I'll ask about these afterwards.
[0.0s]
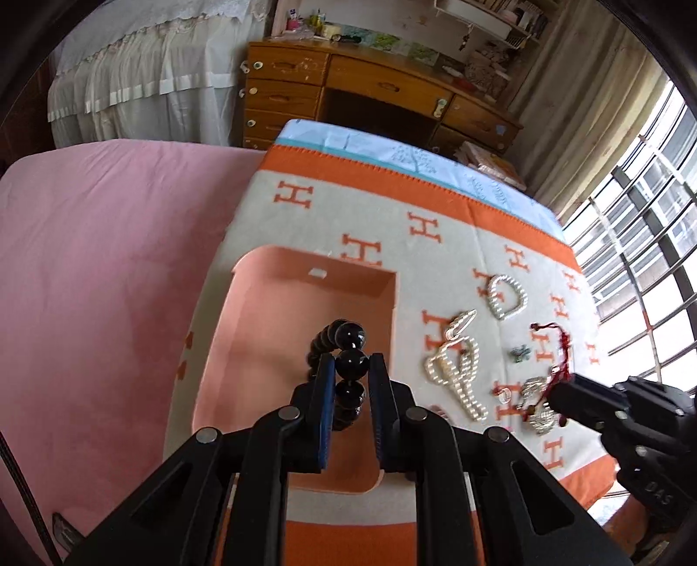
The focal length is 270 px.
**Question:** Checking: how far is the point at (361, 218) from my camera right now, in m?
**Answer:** About 0.320 m

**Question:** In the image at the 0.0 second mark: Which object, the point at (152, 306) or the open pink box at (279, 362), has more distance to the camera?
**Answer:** The point at (152, 306)

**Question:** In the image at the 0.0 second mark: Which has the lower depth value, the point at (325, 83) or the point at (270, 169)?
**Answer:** The point at (270, 169)

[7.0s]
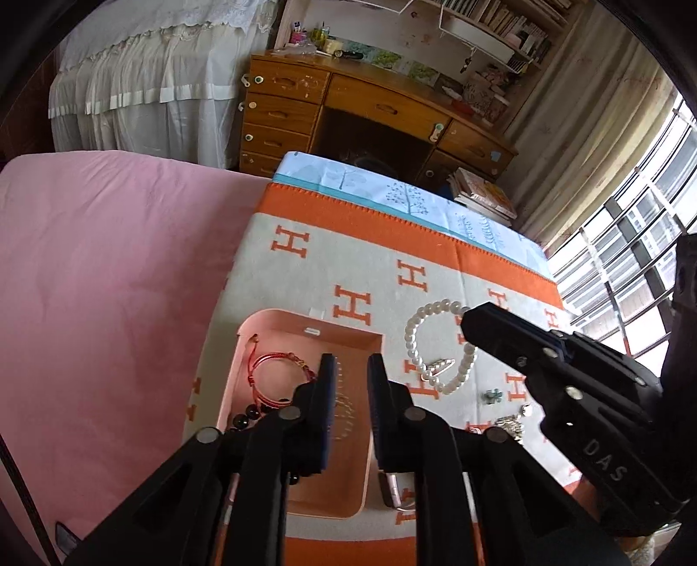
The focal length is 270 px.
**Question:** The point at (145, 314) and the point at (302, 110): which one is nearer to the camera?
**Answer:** The point at (145, 314)

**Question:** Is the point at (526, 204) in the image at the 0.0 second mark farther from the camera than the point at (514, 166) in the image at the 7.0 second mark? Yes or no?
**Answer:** No

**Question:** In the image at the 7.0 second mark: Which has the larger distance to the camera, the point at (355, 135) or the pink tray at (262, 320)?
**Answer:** The point at (355, 135)

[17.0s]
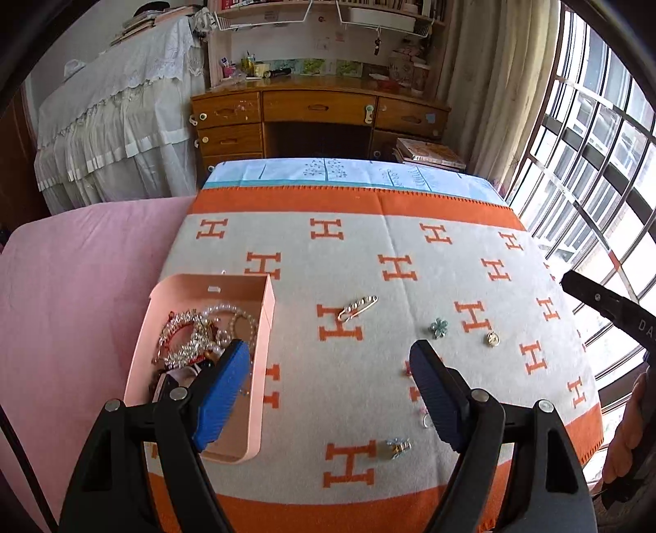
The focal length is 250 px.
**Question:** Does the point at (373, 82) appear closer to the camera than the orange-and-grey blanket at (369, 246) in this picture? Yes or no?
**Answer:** No

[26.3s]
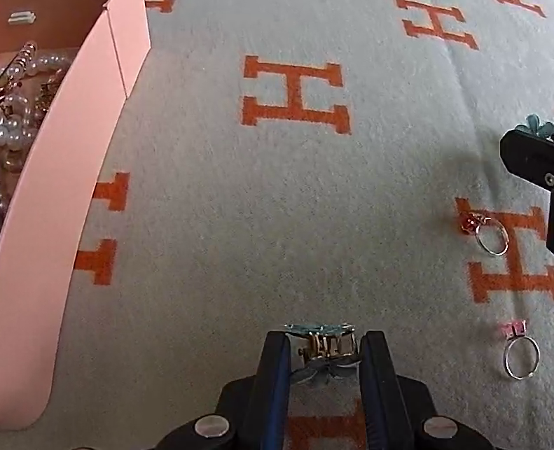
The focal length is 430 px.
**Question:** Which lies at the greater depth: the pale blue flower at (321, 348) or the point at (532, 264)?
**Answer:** The point at (532, 264)

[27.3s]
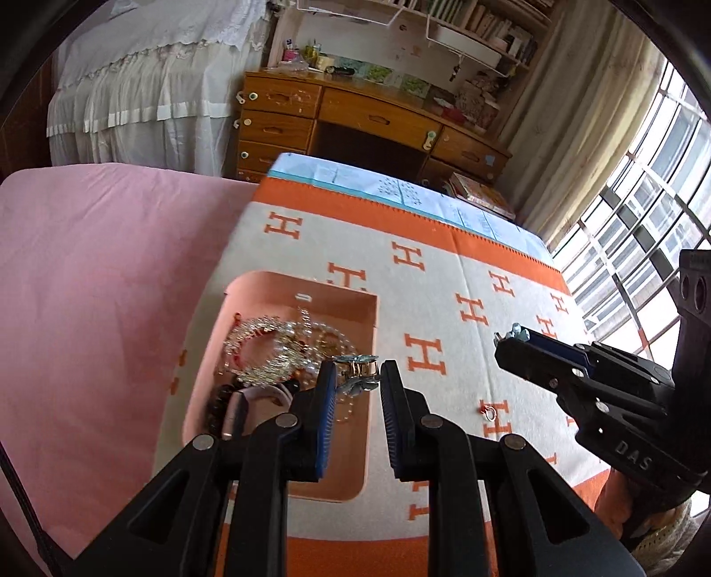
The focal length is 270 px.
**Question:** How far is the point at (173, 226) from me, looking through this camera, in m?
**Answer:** About 0.450 m

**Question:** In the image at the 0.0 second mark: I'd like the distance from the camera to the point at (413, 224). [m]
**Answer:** About 0.338 m

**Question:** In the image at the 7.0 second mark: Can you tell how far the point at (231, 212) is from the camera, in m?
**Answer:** About 0.498 m

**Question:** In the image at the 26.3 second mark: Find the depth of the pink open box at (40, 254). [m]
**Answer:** About 0.117 m

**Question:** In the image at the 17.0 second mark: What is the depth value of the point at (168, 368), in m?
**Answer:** About 0.206 m

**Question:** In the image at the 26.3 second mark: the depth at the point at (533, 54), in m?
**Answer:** About 0.224 m

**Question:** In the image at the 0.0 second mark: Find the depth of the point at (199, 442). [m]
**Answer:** About 0.062 m

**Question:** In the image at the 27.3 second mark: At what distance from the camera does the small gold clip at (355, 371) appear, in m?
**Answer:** About 0.132 m

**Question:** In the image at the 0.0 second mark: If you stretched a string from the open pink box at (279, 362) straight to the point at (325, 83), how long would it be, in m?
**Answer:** About 1.087 m

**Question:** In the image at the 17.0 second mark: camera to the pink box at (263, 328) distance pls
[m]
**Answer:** About 0.225 m

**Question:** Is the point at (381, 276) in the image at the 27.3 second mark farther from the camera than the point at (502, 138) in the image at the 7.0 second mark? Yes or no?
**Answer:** No

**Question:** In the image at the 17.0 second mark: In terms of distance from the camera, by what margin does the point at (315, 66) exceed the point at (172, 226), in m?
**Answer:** About 0.582 m

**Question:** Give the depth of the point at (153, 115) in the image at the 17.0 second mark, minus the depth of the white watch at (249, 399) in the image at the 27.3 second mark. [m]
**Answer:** 0.565 m

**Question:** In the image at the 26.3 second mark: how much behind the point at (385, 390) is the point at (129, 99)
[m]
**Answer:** About 0.086 m

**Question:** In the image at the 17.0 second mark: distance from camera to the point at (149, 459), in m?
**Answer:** About 0.157 m

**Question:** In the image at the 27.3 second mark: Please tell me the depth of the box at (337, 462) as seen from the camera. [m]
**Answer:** About 0.198 m

